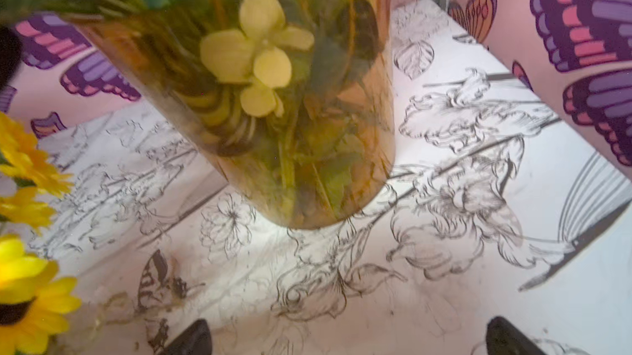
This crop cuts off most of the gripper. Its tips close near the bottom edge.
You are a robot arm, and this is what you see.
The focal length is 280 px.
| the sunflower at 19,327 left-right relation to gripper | Left. |
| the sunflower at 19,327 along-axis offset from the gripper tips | 0.6 cm. |
